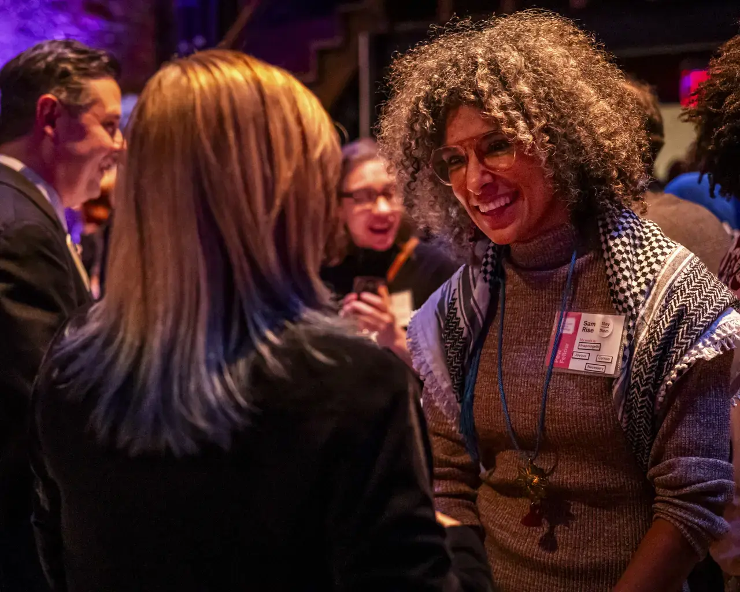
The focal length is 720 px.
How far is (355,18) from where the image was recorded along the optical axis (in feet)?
20.9

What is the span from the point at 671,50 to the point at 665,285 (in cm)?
459

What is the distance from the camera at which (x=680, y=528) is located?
1295 millimetres

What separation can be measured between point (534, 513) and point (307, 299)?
0.77 metres

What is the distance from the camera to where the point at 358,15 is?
6340mm

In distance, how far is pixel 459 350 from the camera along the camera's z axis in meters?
1.65

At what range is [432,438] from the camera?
5.72 feet

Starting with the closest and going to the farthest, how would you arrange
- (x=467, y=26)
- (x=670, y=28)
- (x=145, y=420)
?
(x=145, y=420) → (x=467, y=26) → (x=670, y=28)

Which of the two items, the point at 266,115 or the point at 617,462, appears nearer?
the point at 266,115

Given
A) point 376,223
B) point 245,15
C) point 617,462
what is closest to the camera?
point 617,462

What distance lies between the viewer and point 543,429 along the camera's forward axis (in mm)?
1461

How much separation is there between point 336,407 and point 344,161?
2.37m

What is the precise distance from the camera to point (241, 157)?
952 millimetres

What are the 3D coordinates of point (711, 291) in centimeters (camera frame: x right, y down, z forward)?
(64, -1, 133)

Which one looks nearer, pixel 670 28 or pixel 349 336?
pixel 349 336

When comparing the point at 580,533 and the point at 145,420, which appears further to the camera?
the point at 580,533

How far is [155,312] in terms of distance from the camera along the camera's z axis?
3.15 ft

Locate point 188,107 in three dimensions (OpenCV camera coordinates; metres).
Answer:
(-0.24, -0.25, 0.96)

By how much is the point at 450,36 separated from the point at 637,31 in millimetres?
4277

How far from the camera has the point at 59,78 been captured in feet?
7.02

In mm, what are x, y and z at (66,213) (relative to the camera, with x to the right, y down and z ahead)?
(-1699, -462, 4020)

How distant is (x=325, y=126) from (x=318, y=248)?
173 mm

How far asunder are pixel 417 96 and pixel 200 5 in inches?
230
